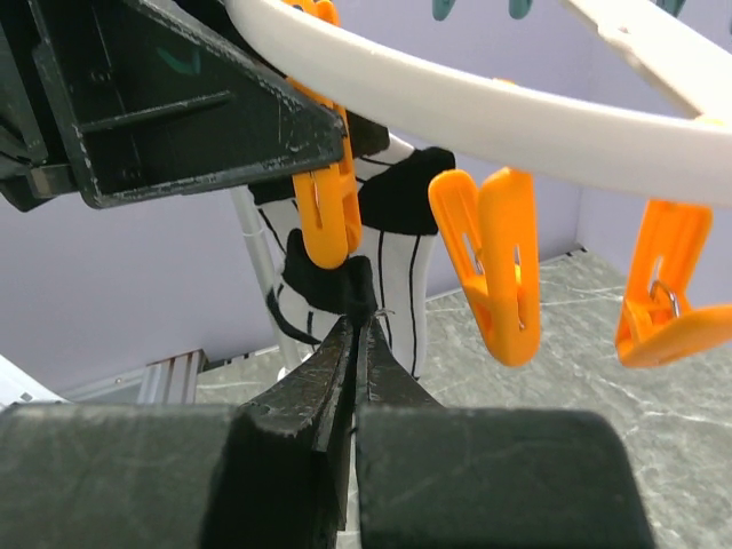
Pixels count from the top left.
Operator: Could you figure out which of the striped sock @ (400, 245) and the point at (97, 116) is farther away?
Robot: The striped sock @ (400, 245)
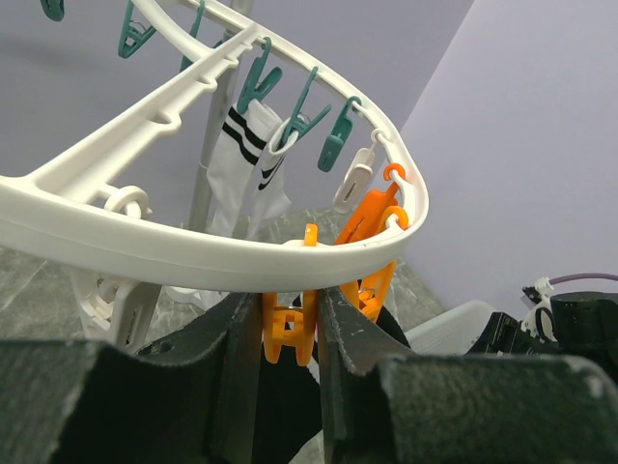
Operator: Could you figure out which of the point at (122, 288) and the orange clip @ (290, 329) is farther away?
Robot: The orange clip @ (290, 329)
